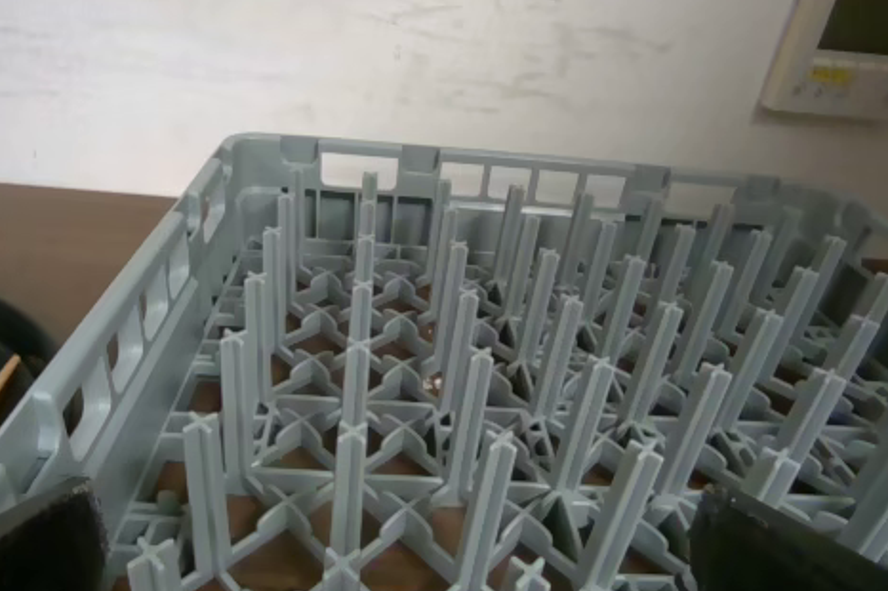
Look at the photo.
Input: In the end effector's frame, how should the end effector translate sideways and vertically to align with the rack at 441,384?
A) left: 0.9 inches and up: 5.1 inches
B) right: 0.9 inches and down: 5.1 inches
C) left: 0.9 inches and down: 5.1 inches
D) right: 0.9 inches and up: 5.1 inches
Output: B)
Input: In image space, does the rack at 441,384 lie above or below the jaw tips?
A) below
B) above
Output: B)
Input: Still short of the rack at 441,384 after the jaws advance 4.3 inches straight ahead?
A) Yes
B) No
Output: A)
